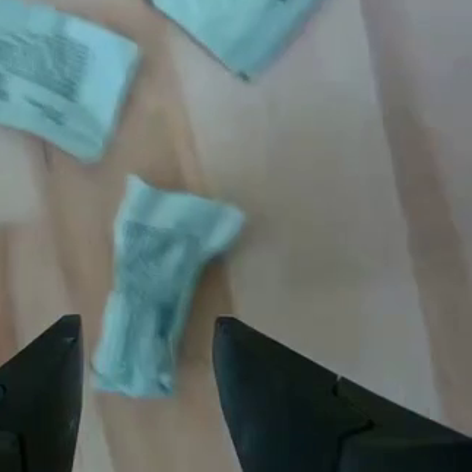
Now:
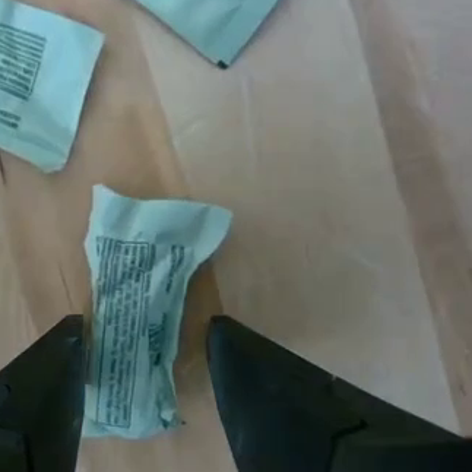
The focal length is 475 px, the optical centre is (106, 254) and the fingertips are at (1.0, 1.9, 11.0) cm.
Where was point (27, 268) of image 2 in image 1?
[62, 242]
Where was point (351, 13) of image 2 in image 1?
[365, 35]
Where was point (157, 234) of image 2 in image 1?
[176, 223]
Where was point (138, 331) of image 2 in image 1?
[149, 304]
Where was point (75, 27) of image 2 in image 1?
[114, 38]
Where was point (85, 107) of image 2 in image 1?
[120, 108]
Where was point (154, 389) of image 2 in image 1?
[157, 356]
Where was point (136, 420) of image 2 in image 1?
[139, 379]
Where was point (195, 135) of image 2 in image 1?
[214, 138]
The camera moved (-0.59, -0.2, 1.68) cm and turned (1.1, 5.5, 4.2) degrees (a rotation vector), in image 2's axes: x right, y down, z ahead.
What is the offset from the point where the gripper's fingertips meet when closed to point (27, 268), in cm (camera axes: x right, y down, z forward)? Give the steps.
Match in image 1: (62, 242)
Lens distortion: small
Corrected for the turn = (62, 242) rotated by (-1.1, -5.5, -4.2) degrees = (15, 256)
Parallax in x = 15 - 27 = -12 px
Pixels from centre = 15 - 106 = -91 px
Depth = (focal length × move right - pixels from centre × move ahead) / parallax = (475 × (-0.59) - (-91) × 1.68) / (-12) = (-280.25 - (-152.88)) / (-12) = -127.37 / (-12) = 10.6 cm
Right of the camera = (x - centre x) × depth / focal length = (27 - 106) × 10.6 / 475 = -1.8 cm
Down from the camera = (y - centre y) × depth / focal length = (268 - 254) × 10.6 / 475 = 0.3 cm
From the fingertips = (right, down, depth) - fingertips = (-1.8, 0.3, 10.6) - (1.0, 1.9, 11.0) = (-2.8, -1.6, -0.4) cm
Is that point where the fingertips would close? maybe
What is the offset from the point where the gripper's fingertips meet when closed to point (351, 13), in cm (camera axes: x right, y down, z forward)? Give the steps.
Match in image 1: (365, 35)
Lens distortion: small
Corrected for the turn = (365, 35) rotated by (-1.1, -5.5, -4.2) degrees = (292, 39)
Parallax in x = 292 - 351 = -59 px
Pixels from centre = 292 - 106 = 186 px
Depth = (focal length × move right - pixels from centre × move ahead) / parallax = (475 × (-0.59) - 186 × 1.68) / (-59) = (-280.25 - 312.48) / (-59) = -592.73 / (-59) = 10.0 cm
Right of the camera = (x - centre x) × depth / focal length = (351 - 106) × 10.0 / 475 = 5.2 cm
Down from the camera = (y - centre y) × depth / focal length = (13 - 254) × 10.0 / 475 = -5.1 cm
From the fingertips = (right, down, depth) - fingertips = (5.2, -5.1, 10.0) - (1.0, 1.9, 11.0) = (4.2, -7.0, -1.0) cm
Is that point where the fingertips would close? no
